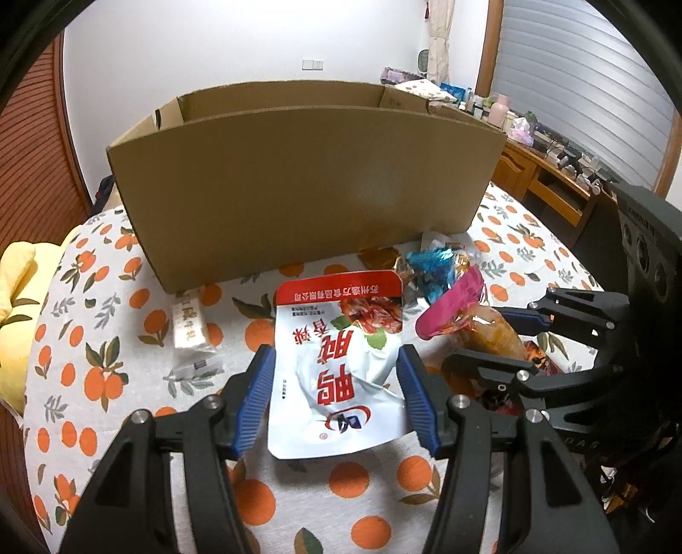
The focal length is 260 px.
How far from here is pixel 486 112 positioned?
1.31 m

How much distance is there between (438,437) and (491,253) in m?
0.24

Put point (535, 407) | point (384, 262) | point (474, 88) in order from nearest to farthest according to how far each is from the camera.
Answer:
point (535, 407), point (384, 262), point (474, 88)

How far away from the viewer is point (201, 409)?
6.9 centimetres

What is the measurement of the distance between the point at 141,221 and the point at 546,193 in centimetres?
144.8

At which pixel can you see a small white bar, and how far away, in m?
(190, 328), 0.143 m

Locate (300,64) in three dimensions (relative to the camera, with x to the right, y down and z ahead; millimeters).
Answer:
(-288, -1654, 1450)

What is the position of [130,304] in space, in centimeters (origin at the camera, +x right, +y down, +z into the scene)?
(-17.0, 1.8, 16.3)

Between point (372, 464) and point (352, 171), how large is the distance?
6.90 inches

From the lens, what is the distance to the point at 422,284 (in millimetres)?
191

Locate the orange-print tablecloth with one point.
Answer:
[107,375]

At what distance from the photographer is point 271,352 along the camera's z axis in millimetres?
112

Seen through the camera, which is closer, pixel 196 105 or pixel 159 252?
pixel 159 252

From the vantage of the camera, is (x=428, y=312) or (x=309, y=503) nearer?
(x=309, y=503)

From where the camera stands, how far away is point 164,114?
0.573 feet

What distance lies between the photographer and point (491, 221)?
0.981 feet

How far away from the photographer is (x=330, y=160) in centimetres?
14.7

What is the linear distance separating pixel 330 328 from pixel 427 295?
9.8 centimetres

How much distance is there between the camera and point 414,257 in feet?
0.64

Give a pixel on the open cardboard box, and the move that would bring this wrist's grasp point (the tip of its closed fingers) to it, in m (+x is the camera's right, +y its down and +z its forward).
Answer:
(307, 188), offset (-0.020, -0.095, 0.027)
